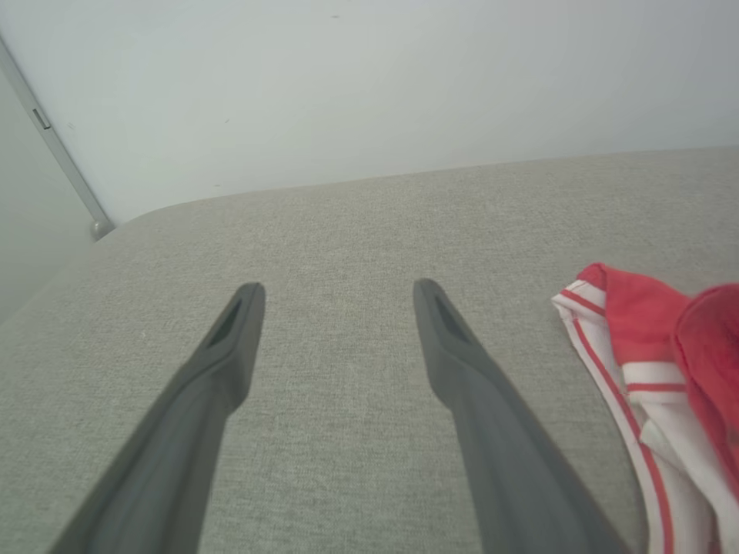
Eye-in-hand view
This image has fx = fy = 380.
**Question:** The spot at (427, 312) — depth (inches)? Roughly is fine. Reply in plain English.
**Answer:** The camera is separated from the spot at (427, 312) by 4 in.

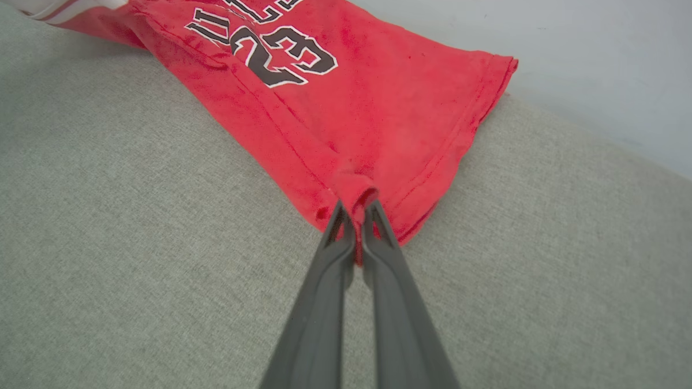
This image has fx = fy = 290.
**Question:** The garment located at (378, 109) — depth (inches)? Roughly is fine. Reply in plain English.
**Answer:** The camera is separated from the garment located at (378, 109) by 9 in.

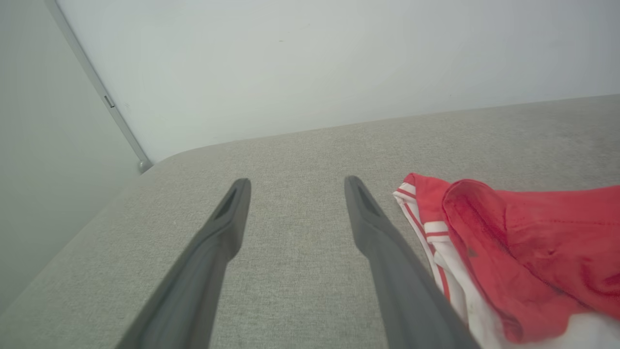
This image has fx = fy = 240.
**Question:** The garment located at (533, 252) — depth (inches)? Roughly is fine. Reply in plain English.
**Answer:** The camera is separated from the garment located at (533, 252) by 6 in.

